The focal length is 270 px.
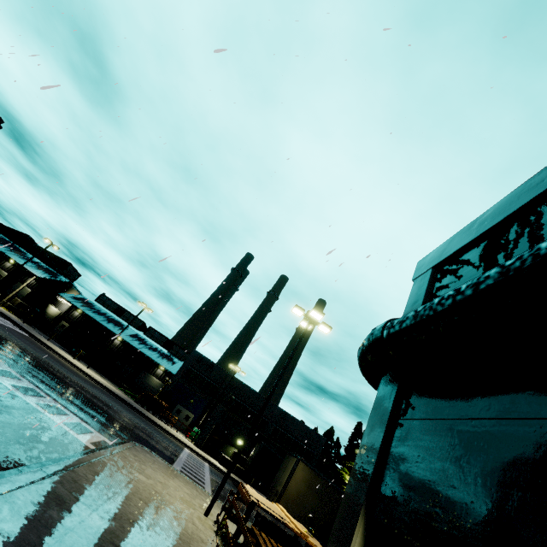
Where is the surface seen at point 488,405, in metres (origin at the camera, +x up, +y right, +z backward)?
(-2.20, 3.57, -4.55)

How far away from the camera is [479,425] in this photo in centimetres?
448

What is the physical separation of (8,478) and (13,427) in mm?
3799

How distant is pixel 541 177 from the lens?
640cm

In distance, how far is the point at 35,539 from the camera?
4.29m

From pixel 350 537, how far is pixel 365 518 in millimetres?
438

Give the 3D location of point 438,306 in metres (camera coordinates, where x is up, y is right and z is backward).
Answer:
(-0.62, 3.12, -5.16)

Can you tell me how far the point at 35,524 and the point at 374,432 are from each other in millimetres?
6781

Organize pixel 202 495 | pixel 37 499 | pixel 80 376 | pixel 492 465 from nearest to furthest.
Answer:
pixel 492 465, pixel 37 499, pixel 202 495, pixel 80 376

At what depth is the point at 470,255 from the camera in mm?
7777

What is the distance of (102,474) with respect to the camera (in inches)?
320

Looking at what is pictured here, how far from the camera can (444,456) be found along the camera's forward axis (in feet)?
15.6

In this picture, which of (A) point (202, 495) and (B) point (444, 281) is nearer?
(B) point (444, 281)

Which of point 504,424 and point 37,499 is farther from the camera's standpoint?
point 37,499

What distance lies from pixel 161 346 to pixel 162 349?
2.12 m

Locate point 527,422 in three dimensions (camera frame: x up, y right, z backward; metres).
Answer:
(-2.10, 3.58, -3.85)

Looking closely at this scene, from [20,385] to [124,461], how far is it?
20.0ft

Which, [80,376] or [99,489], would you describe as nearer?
[99,489]

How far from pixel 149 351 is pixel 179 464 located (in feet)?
102

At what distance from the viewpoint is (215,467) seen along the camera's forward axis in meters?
27.7

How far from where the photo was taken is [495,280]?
4.14m

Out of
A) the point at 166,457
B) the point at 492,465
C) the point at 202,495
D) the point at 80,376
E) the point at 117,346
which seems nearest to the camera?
the point at 492,465

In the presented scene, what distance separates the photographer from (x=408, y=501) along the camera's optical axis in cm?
488
